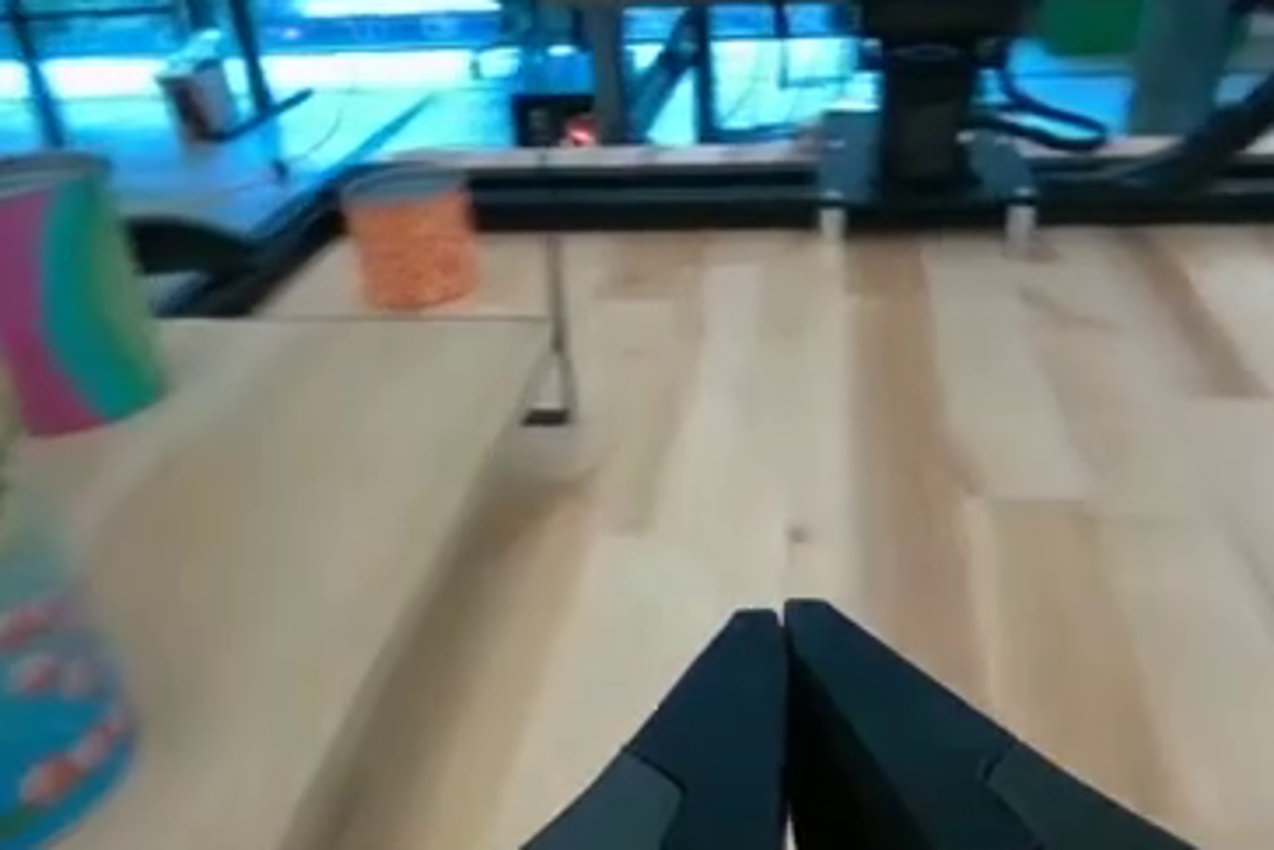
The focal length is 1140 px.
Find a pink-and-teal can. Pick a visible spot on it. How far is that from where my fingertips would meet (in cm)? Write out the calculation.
Where the fingertips would meet: at (773, 655), depth ≈ 11.0 cm
Pink-and-teal can: at (15, 218), depth ≈ 36.1 cm
Forward = object depth − fingertip depth = 36.1 − 11.0 = 25.1 cm
Right of the fingertips ≈ -22.0 cm
Down from the fingertips ≈ -9.6 cm
Straight-line distance = √(forward² + right² + down²) = √(25.1² + (-22.0)² + (-9.6)²) = 34.7 cm
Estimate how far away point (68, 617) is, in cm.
23.0
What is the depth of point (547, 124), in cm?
242.6
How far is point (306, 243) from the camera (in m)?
0.651
